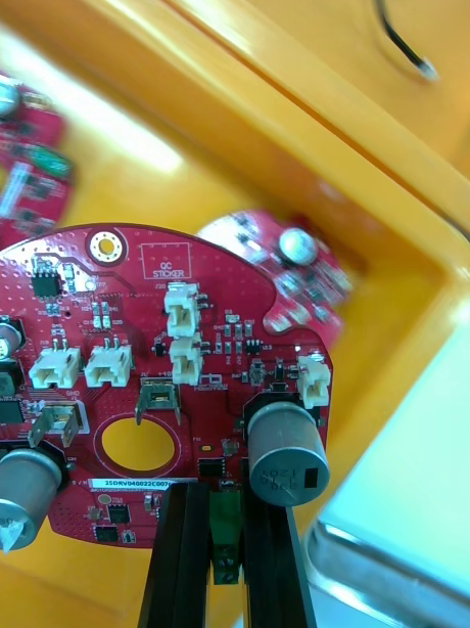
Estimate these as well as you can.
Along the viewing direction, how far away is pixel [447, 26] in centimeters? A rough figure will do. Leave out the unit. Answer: 20
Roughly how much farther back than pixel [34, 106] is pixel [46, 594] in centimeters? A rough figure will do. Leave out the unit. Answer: 6
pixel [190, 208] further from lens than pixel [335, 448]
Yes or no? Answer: Yes.
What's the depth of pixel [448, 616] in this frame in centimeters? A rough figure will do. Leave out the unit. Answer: 28
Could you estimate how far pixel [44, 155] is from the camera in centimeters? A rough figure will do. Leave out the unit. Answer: 18
